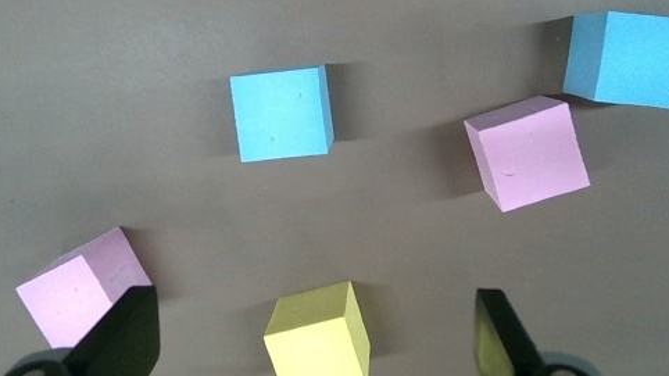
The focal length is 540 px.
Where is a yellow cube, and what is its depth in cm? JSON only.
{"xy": [315, 335], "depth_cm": 38.5}
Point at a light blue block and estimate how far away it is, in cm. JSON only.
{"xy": [282, 108], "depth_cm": 36.5}
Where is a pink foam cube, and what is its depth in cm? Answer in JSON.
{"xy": [75, 290], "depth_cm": 39.1}
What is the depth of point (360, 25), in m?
0.412
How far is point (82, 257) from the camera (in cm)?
38.8
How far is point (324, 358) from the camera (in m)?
0.387
